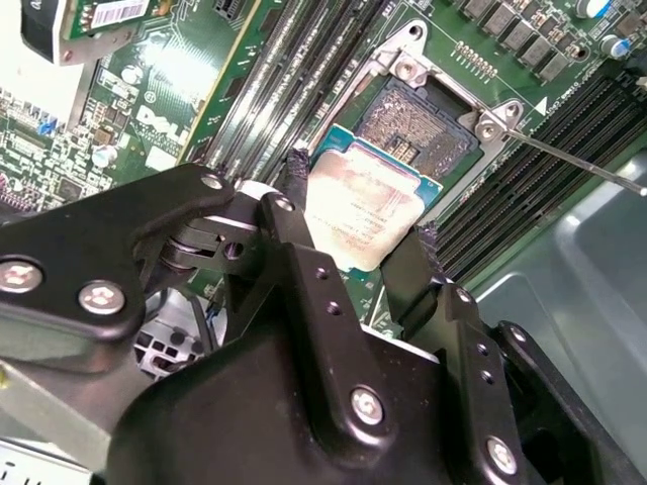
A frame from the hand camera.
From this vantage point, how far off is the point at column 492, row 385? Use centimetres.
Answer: 8.3cm.
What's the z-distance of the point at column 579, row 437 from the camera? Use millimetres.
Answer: 84mm.
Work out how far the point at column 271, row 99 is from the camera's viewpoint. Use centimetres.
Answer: 17.8cm.
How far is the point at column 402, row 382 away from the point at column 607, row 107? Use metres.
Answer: 0.166m.
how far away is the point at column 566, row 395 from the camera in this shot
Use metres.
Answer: 0.095m.
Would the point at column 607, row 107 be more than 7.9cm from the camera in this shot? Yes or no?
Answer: Yes.
